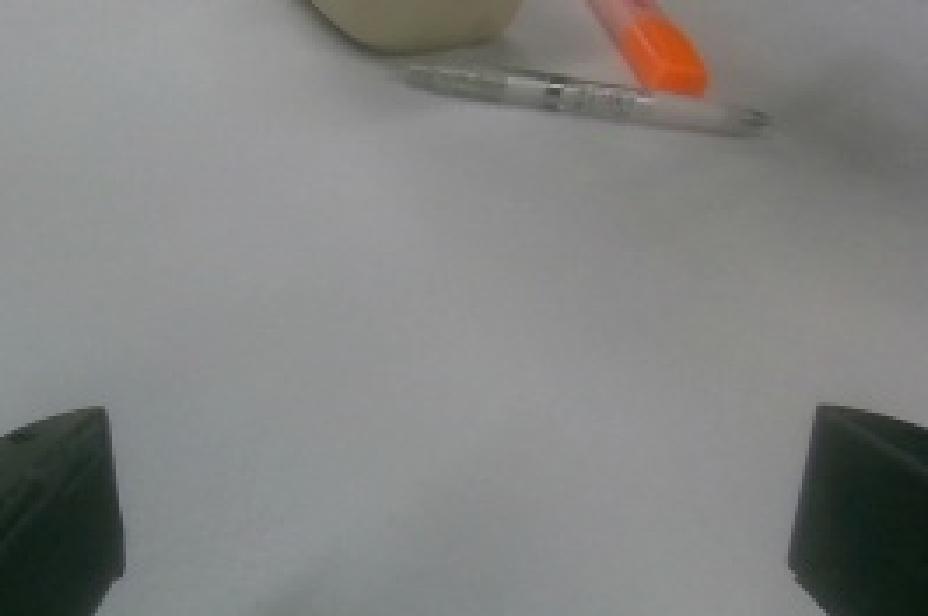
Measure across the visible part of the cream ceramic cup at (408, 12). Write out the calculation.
True span ≈ 7.5 cm
Opposite edges: (323, 12), (513, 12)
Span in pixels = 513 - 323 = 190 px
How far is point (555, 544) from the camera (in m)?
0.163
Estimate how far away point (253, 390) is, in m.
0.174
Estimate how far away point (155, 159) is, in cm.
22.1
